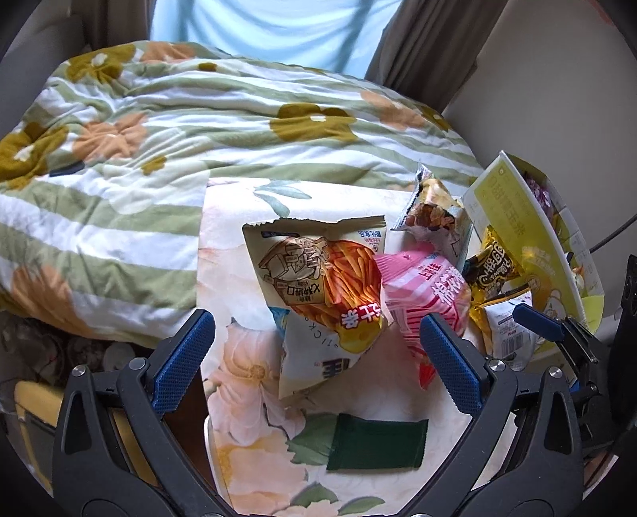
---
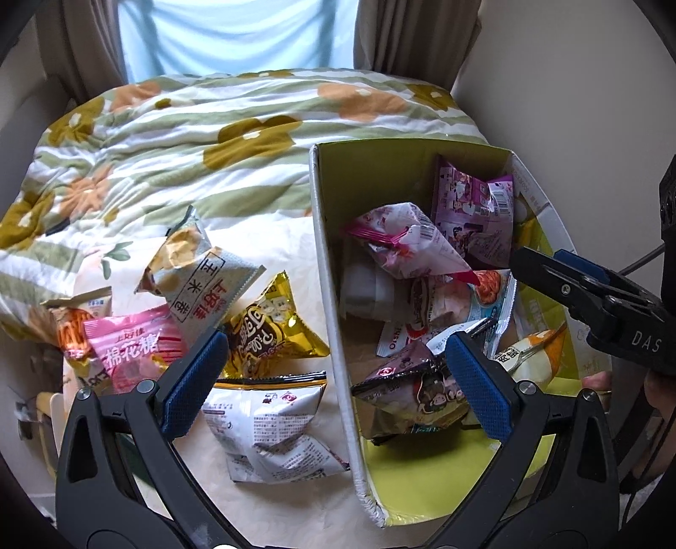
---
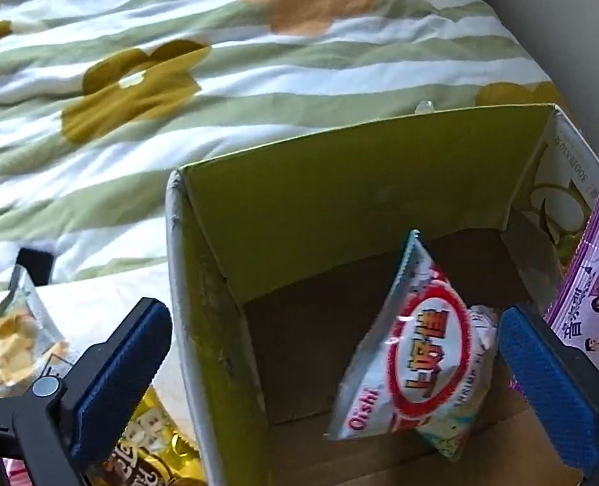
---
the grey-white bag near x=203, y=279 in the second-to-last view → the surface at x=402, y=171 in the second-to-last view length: 23.3 centimetres.
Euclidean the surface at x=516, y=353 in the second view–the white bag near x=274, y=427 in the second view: 20.7 centimetres.
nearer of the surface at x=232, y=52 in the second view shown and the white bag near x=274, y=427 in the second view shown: The white bag near x=274, y=427 in the second view shown.
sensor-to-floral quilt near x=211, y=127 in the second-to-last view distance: 67.1 centimetres.
